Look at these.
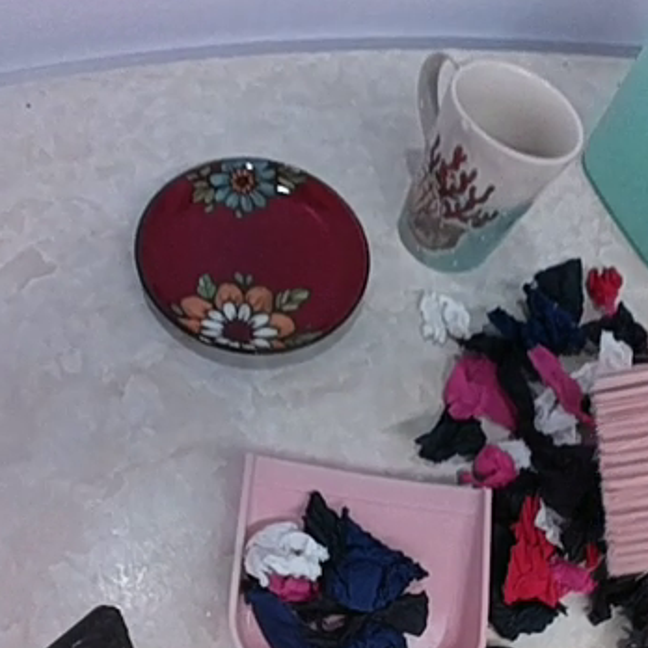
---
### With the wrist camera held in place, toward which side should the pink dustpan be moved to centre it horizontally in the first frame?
left

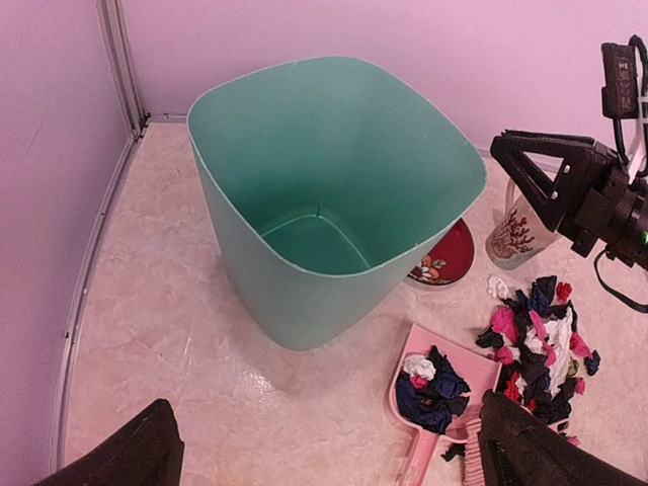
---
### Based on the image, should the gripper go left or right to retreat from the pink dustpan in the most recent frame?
left

